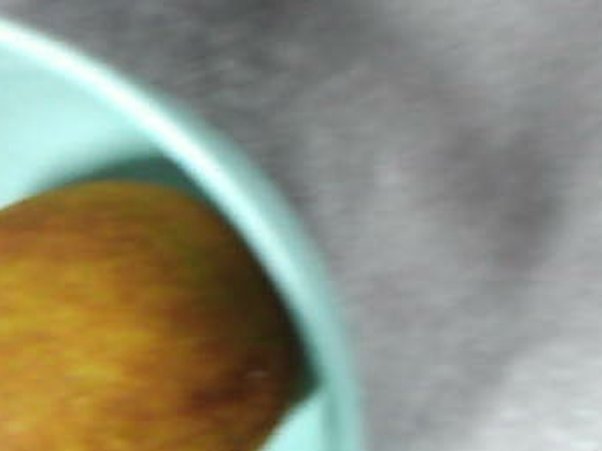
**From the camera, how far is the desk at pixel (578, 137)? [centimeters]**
approximately 13.7cm

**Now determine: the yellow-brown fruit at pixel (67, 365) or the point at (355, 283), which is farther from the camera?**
the point at (355, 283)

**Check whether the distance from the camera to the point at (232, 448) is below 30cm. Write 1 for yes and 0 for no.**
1

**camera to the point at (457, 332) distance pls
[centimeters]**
approximately 14.9cm

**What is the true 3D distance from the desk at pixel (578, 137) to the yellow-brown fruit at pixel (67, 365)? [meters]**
approximately 0.092m

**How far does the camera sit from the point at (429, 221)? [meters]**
approximately 0.147m

